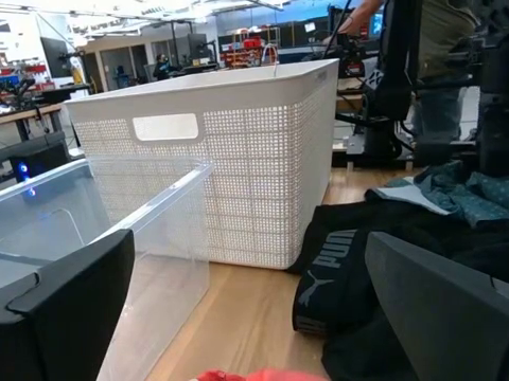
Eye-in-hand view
- Stitching this image onto the right end of a panorama, would the black cloth @ (332,316) sit nearer the stitch line than the far edge?
- no
- Suppose a toy car drives from the black cloth @ (332,316) straight to the photo's right side. Does it have to cross the middle of the photo?
- no
- Which side border of the image, right or left, has more space between it and the teal cloth @ (474,195)?
- left
